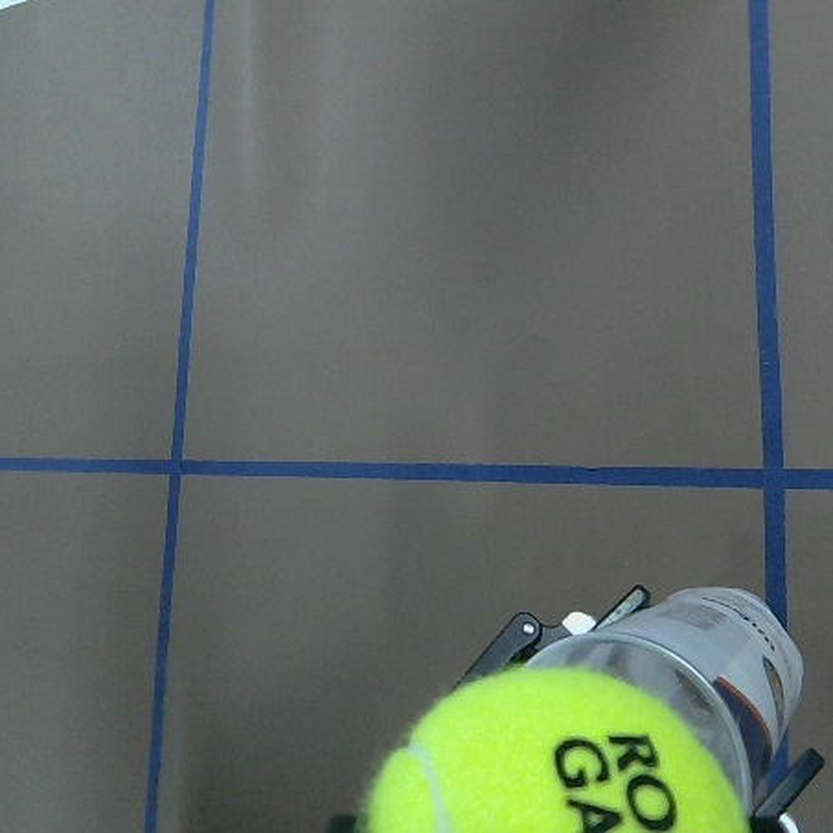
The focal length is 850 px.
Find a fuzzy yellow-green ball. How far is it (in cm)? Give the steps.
Location: (548, 749)
Endpoints: (398, 751), (707, 751)
Size in pixels = 707 - 398 = 309 px
True size ≈ 4.8 cm
Distance from the camera = focal length · true size / size in pixels = 850 · 4.8 / 309 = 13.2 cm
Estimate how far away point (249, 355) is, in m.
0.570
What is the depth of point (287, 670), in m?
0.528
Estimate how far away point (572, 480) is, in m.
0.468
